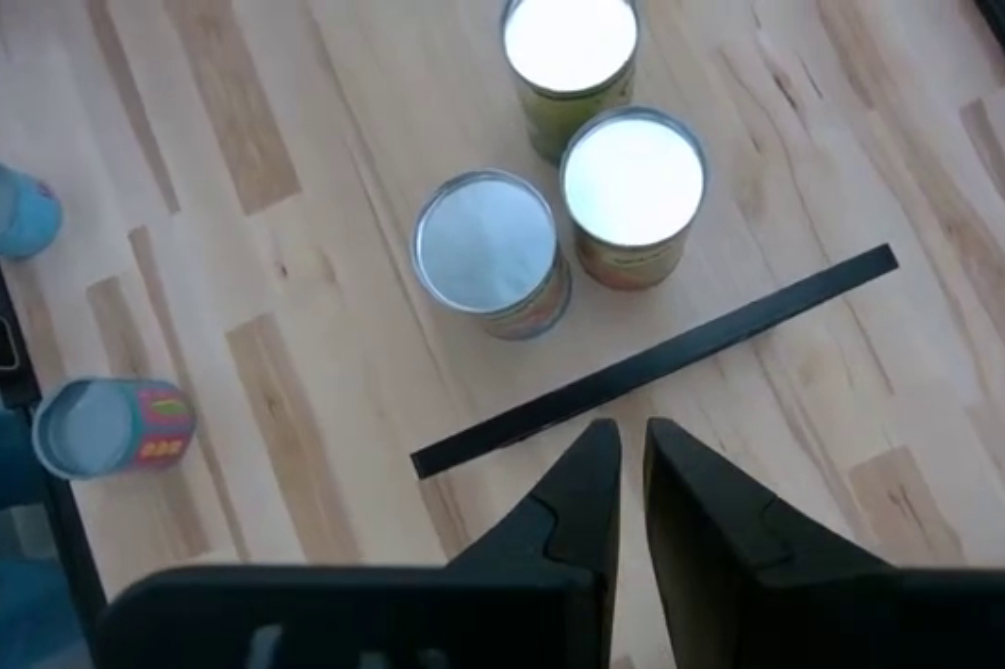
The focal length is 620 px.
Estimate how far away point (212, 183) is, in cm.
44.7
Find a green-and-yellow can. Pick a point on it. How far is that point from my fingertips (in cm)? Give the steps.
Where the fingertips would meet: pixel (636, 446), depth ~ 10.9 cm
Green-and-yellow can: pixel (570, 38), depth ~ 29.3 cm
Ahead = object depth - fingertip depth = 29.3 - 10.9 = 18.4 cm
Right of the fingertips ~ -1.4 cm
Down from the fingertips ~ -16.4 cm
Total distance = sqrt(ahead**2 + right**2 + down**2) = sqrt(18.4**2 + (-1.4)**2 + (-16.4)**2) = 24.7 cm
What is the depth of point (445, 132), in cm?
40.6
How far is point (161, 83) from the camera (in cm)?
45.9
